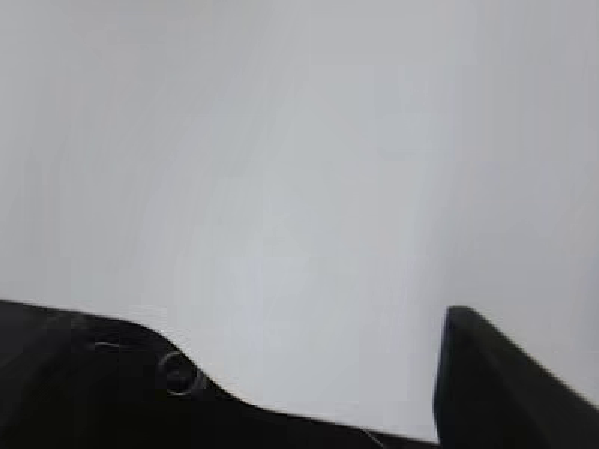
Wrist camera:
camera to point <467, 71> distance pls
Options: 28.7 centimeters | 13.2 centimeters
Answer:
28.7 centimeters
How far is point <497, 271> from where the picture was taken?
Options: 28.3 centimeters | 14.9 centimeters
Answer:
28.3 centimeters
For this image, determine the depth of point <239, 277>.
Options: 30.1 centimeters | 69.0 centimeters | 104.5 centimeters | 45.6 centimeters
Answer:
30.1 centimeters
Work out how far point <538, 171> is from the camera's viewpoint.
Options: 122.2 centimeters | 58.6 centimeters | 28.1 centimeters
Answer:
28.1 centimeters
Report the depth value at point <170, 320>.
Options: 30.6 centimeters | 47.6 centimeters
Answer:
30.6 centimeters
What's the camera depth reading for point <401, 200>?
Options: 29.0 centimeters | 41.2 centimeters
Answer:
29.0 centimeters
